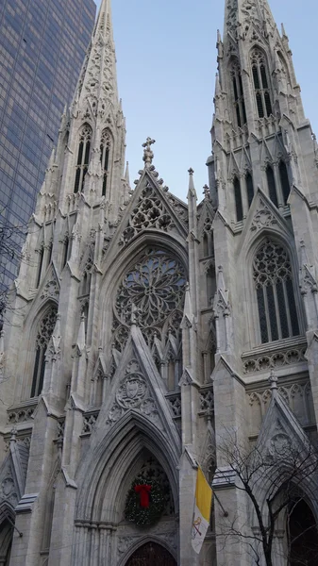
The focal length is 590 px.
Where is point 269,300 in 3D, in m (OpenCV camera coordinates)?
(4.16, 0.66, 22.42)

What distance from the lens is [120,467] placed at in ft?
71.7

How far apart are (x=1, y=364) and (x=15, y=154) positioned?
102ft

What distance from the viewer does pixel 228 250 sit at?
23.1 meters

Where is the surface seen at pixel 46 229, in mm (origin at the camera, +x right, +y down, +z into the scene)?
(-5884, -2794, 31172)

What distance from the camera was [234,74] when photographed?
29812 millimetres

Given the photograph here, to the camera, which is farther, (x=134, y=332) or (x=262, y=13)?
(x=262, y=13)

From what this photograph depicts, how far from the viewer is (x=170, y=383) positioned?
22.3 m

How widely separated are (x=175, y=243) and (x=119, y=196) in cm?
785

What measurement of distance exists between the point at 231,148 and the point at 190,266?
6.33 meters

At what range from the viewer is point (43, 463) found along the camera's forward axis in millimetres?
21969

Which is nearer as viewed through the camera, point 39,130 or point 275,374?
point 275,374

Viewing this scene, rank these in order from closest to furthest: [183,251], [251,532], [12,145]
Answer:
[251,532]
[183,251]
[12,145]

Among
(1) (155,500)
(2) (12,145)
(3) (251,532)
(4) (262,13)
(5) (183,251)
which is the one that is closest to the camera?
(3) (251,532)

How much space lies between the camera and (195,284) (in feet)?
77.6

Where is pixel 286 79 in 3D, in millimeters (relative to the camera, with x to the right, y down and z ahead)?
(5826, -9299, 27203)

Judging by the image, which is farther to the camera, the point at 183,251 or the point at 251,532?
the point at 183,251

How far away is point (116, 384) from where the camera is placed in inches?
893

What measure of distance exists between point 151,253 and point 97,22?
2170 centimetres

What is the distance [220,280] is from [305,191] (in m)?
5.25

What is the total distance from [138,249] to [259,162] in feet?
21.9

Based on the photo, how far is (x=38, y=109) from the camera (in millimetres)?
58156

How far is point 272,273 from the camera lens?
22781mm
